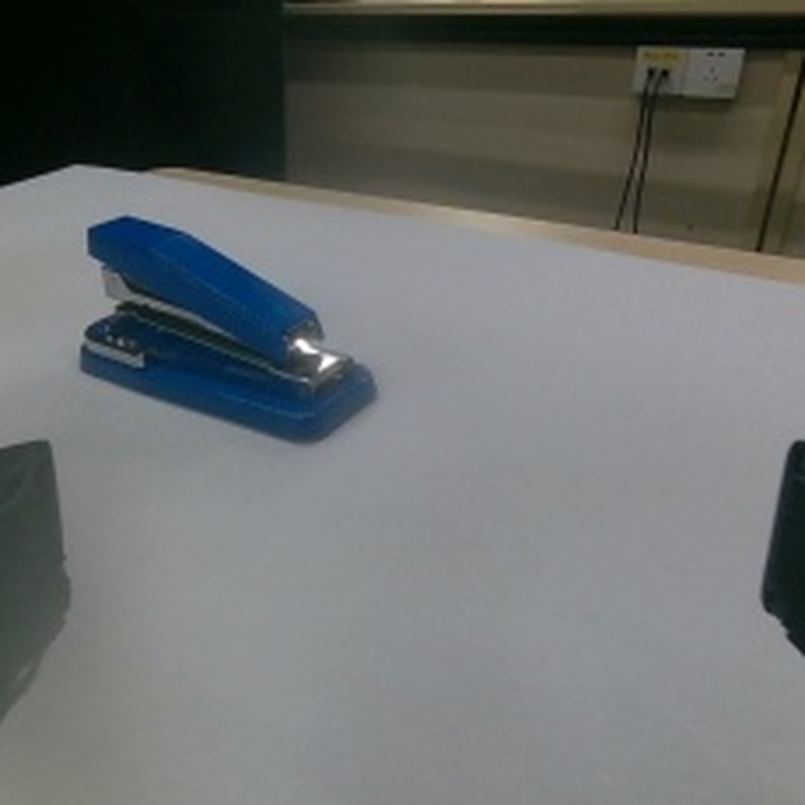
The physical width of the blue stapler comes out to 5.6cm.
